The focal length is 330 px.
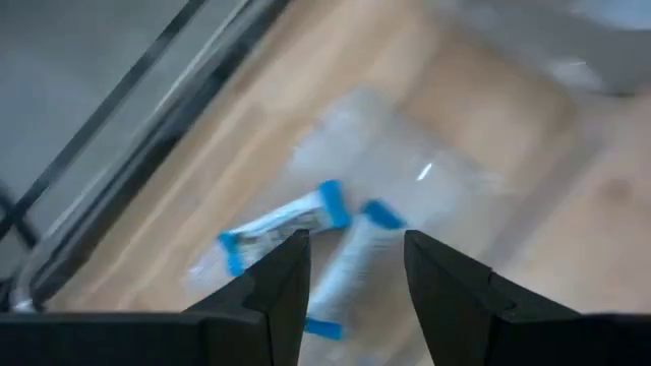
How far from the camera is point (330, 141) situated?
24.7cm

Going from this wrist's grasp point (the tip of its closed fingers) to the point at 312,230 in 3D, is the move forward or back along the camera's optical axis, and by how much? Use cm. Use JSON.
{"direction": "forward", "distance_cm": 11.1}

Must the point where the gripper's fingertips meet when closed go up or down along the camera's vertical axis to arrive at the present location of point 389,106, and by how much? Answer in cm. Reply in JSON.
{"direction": "up", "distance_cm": 7.8}

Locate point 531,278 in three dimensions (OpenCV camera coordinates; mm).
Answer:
(125, 57, 201)

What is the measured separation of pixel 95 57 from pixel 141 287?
1752mm

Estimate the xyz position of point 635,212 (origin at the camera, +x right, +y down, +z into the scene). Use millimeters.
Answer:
(184, 16, 196)

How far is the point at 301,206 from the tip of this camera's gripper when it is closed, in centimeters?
11.7

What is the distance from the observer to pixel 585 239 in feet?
0.652

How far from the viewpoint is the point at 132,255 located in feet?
0.866

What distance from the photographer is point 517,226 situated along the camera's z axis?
208 mm

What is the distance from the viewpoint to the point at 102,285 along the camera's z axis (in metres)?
0.265

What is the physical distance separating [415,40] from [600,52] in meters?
0.115

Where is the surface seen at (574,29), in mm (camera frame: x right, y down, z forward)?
(138, -87, 183)

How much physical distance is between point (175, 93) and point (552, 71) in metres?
0.283

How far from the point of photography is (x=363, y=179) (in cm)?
23.4

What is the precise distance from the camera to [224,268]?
0.245 meters

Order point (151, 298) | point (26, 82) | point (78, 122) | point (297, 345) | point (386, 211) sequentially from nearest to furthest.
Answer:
point (297, 345), point (386, 211), point (151, 298), point (78, 122), point (26, 82)

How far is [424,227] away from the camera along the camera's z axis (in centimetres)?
21.9

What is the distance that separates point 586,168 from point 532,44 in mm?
87

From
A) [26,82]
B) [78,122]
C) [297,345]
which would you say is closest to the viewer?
[297,345]

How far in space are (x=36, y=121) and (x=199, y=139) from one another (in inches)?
71.85

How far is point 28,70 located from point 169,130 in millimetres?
1988

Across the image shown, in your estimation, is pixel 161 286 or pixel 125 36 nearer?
pixel 161 286

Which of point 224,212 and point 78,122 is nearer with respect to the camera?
point 224,212

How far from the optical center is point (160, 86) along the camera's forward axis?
0.273 metres

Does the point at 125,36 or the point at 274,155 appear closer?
the point at 274,155

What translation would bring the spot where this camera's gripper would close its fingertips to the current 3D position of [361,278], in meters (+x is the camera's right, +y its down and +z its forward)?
(0.010, 0.038, 0.093)
